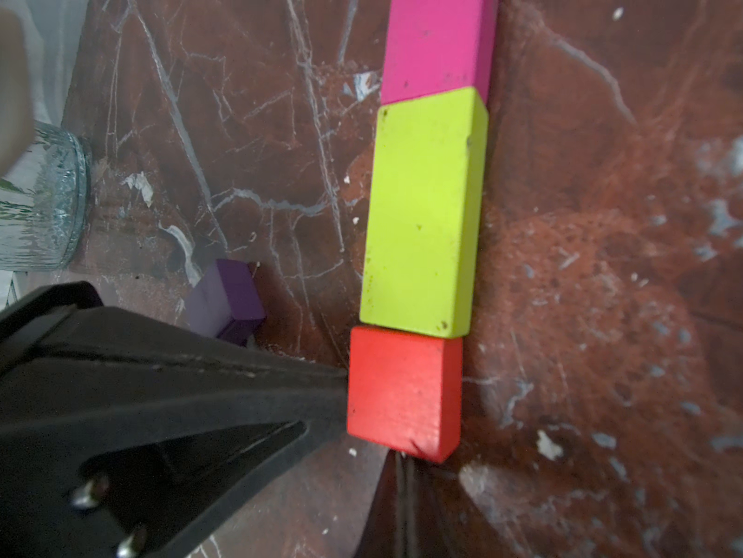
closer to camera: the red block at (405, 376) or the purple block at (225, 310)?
The red block.
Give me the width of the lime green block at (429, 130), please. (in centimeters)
~3.1 centimeters.
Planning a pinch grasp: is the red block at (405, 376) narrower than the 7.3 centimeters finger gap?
Yep.
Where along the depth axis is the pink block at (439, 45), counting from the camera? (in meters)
~0.083 meters.
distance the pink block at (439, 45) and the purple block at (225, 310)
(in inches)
~4.6 inches.
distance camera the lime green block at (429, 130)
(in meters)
~0.083 meters.
